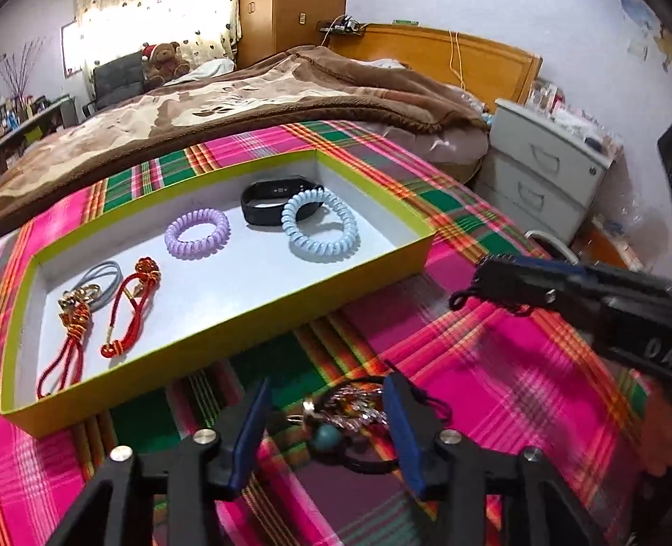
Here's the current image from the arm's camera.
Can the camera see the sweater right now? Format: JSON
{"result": false}
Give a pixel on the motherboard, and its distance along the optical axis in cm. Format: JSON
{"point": null, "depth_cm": null}
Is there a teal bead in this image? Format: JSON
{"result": true}
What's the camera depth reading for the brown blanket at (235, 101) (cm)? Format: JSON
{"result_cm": 84.7}
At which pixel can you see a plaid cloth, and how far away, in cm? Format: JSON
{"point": [497, 382], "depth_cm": 13.7}
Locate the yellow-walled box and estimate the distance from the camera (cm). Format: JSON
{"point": [216, 332], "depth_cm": 11.6}
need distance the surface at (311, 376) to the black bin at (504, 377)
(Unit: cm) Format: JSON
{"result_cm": null}
